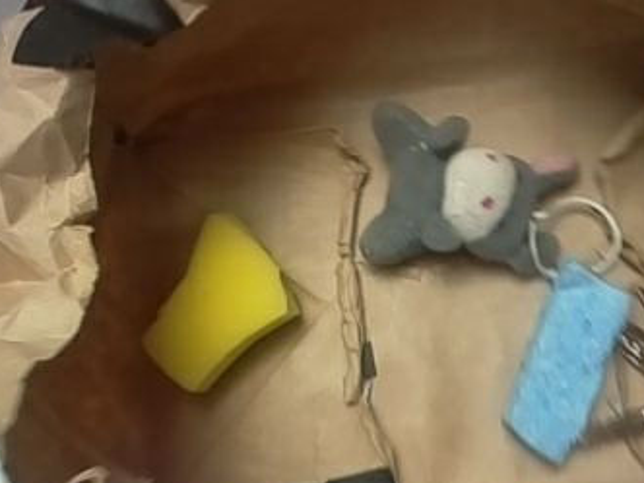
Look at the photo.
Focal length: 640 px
1. Which vertical rule-of-thirds line is the grey plush bunny nearer to: right or left?
1: right
2: left
1: right
2. Which of the light blue sponge or the grey plush bunny has the larger y coordinate if y increases upward in the image?
1: the grey plush bunny
2: the light blue sponge
1: the grey plush bunny
3. If the grey plush bunny and the light blue sponge traded places, would the light blue sponge then be on the left or right of the grey plush bunny in the photo?
1: left
2: right
1: left
4. From the camera's own point of view, is the light blue sponge toward its right or left?
1: left
2: right
2: right
